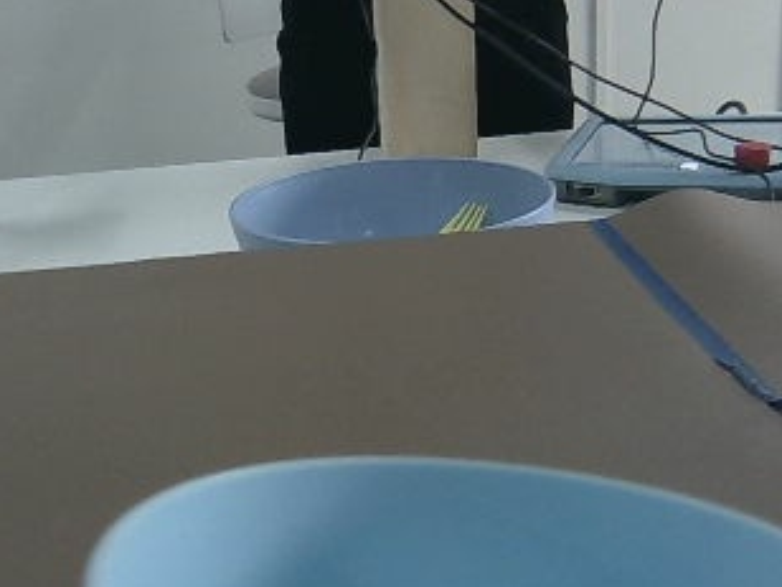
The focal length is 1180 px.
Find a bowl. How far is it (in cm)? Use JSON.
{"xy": [369, 199], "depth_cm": 79.0}
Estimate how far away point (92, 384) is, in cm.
46.6
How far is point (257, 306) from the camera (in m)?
0.535
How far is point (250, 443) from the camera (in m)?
0.408
